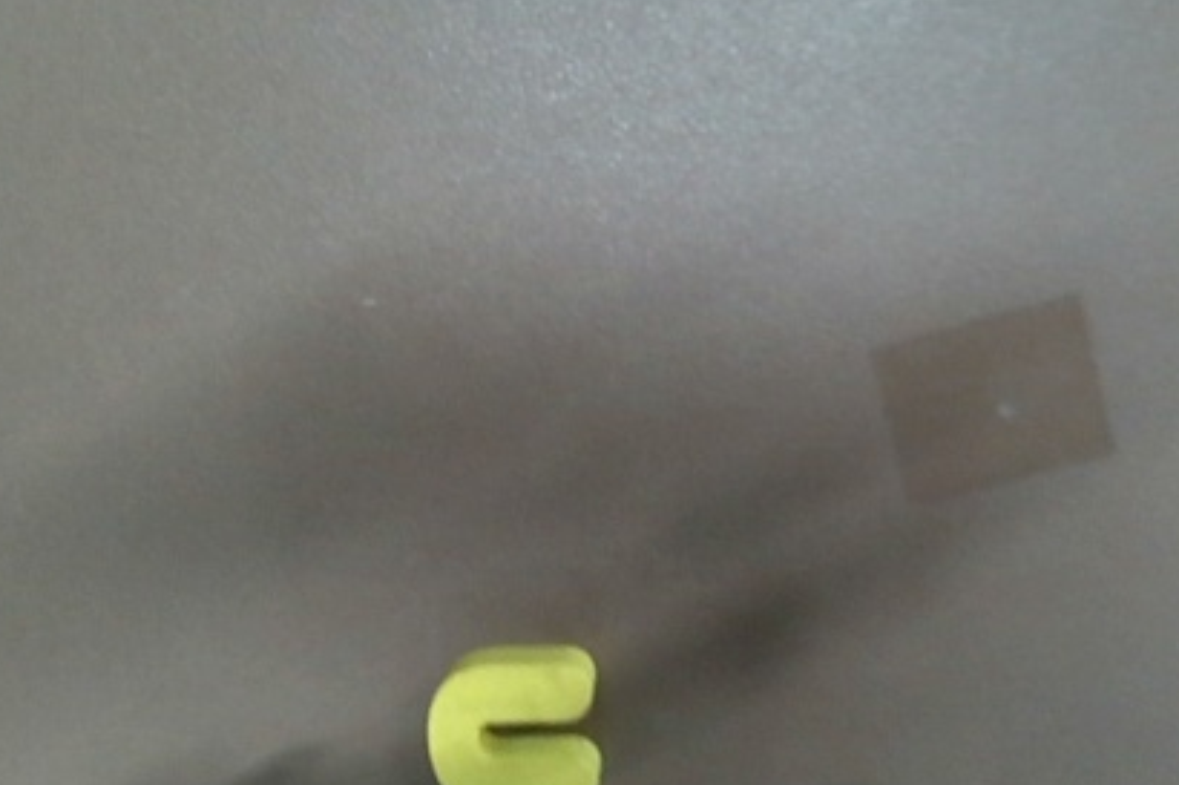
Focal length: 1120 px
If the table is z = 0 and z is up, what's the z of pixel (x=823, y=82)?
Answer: Approx. 0.0 centimetres
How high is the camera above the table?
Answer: Approx. 15.7 centimetres
